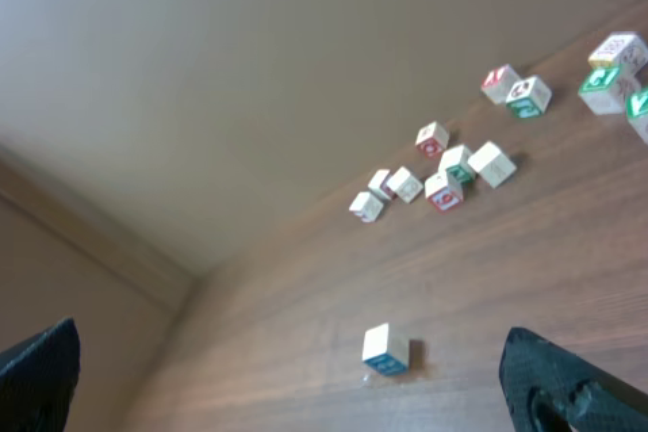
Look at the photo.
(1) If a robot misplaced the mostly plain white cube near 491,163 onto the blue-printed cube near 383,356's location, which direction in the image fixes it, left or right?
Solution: right
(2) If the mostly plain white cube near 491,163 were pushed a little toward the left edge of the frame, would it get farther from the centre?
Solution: no
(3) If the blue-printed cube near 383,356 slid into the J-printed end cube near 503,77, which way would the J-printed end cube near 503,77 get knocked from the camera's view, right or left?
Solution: right
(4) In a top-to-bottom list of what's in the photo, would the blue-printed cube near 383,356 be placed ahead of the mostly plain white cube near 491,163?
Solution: no
